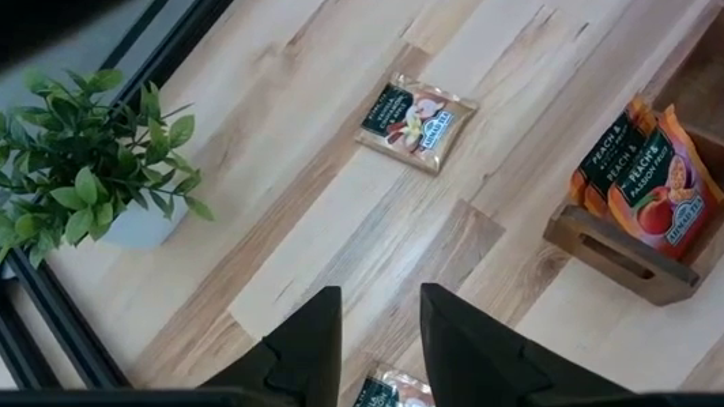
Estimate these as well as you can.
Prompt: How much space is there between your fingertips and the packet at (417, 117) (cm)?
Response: 26.0 cm

